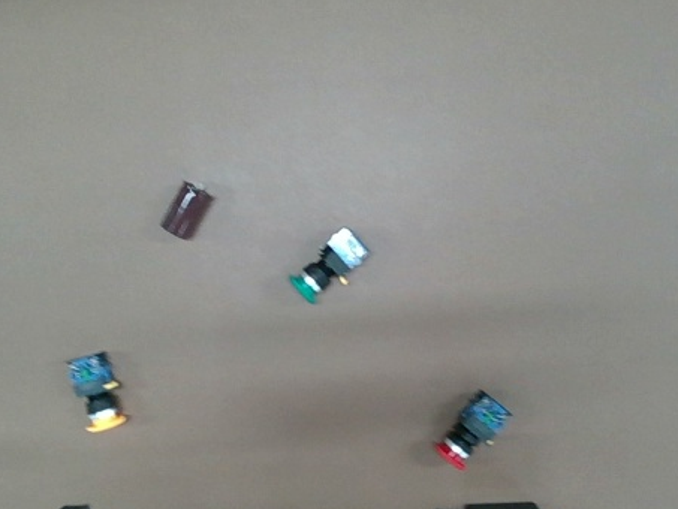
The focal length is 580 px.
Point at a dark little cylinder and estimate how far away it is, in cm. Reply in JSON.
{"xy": [190, 204], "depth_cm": 56.4}
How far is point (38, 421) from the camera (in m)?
0.630
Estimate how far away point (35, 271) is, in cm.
60.7
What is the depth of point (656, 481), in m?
0.601
